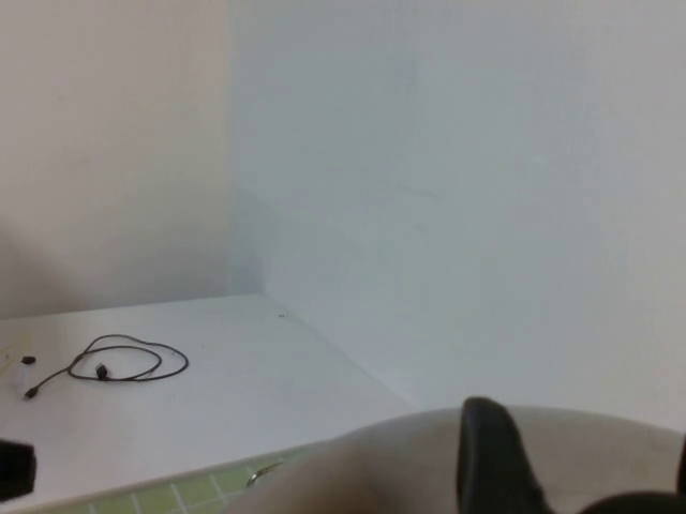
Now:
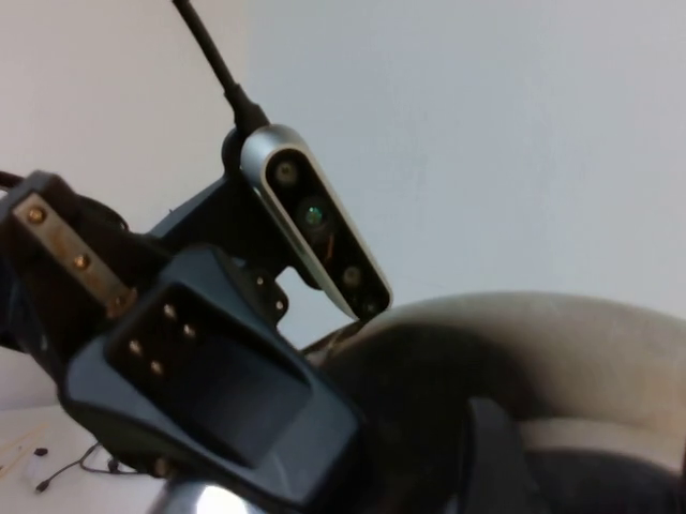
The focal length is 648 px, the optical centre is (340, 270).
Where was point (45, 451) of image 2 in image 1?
[33, 359]
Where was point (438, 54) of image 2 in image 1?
out of view
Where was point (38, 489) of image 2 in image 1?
[26, 396]
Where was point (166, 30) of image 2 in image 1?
out of view
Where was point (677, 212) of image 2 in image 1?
[681, 109]
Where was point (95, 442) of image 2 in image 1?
[83, 351]
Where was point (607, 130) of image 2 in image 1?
[612, 20]
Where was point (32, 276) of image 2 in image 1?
moved
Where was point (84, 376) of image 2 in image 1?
moved
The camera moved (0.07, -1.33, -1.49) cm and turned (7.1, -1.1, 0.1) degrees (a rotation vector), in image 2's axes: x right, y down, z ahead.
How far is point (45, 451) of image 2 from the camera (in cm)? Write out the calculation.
Same point in image 1: (33, 359)
Lens distortion: small
Corrected for the turn = (33, 359) rotated by (-7.1, 1.1, -0.1) degrees = (41, 442)
Disparity in y = 442 - 451 = -9 px, too small to triangulate
Depth ≈ 81.8 cm
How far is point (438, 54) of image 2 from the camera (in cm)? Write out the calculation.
Same point in image 1: out of view, so can't triangulate
Depth ≈ 65.8 cm
